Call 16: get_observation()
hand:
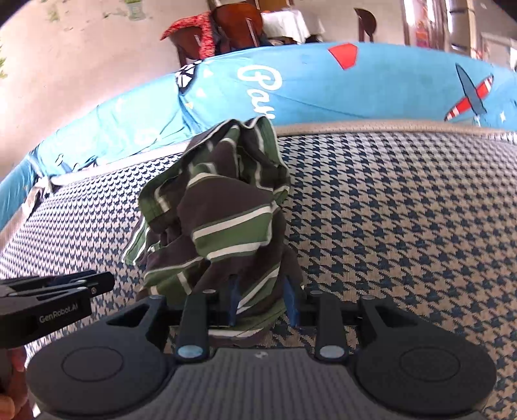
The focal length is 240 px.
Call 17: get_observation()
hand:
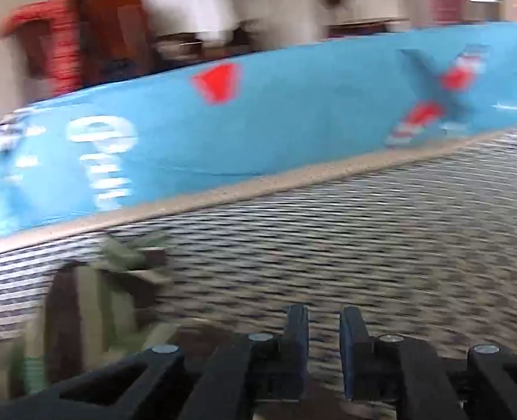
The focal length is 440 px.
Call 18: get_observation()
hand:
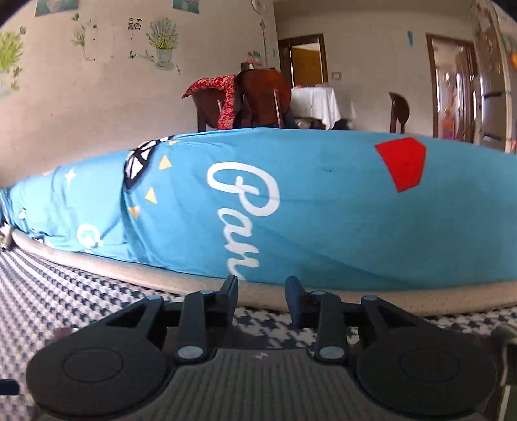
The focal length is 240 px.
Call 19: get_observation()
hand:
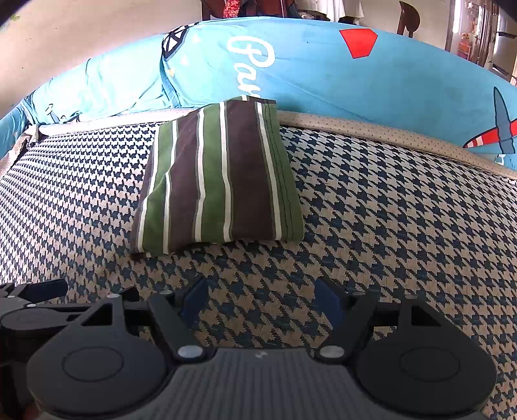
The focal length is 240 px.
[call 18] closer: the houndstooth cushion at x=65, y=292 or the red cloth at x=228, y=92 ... The houndstooth cushion
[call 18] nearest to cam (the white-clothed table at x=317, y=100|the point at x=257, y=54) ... The white-clothed table at x=317, y=100
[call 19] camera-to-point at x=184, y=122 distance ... 12 inches
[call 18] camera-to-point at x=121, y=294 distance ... 11 inches
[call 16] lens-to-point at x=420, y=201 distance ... 10 inches
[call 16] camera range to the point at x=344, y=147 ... 15 inches
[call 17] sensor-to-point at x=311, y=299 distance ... 15 inches
